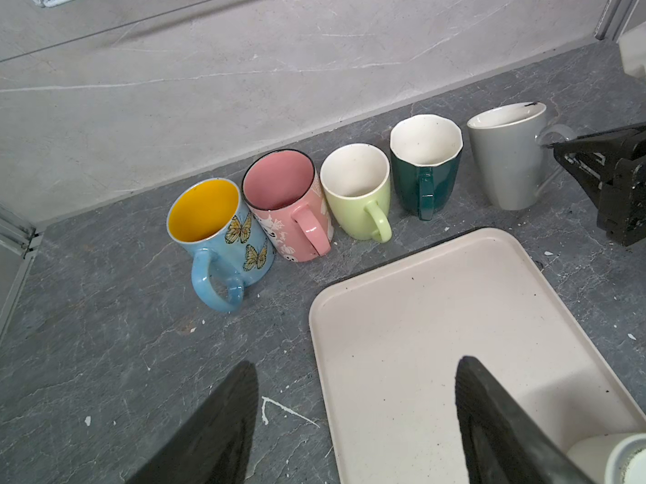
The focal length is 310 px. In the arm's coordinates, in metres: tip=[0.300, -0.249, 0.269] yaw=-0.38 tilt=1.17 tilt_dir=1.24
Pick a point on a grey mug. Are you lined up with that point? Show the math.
Grey mug: at (509, 160)
Going straight down, the gripper lands at: (387, 448)
Gap right in the image ≈ 0.154 m
Gap up in the image ≈ 0.231 m
Image right, in the arm's axes = (cos(yaw), sin(yaw)) = (cos(-0.38), sin(-0.38)) = (0.929, -0.371)
Image up, in the arm's axes = (-sin(yaw), cos(yaw)) = (0.371, 0.929)
Move = gap right × image right + gap up × image up = 0.154 × (0.929, -0.371) + 0.231 × (0.371, 0.929) = (0.229, 0.157) m
Goal = tip + move = (0.300, -0.249) + (0.229, 0.157) = (0.529, -0.092) m
Distance to move = √(0.229² + 0.157²) = 0.278 m
Lined up (within 0.02 m)? 0.278 ≥ 0.02, so no
